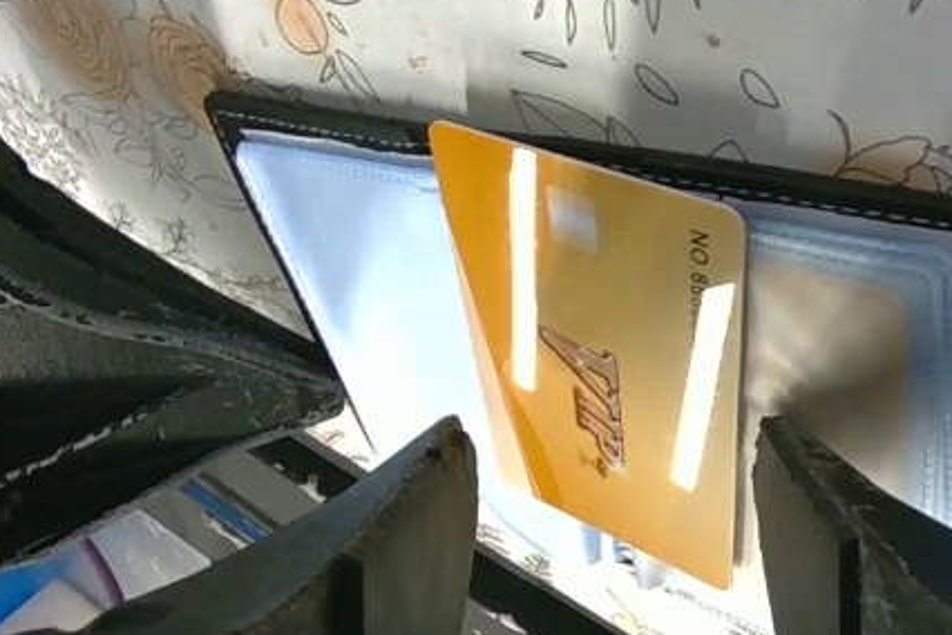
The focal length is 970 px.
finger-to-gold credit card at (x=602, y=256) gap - 28 millimeters
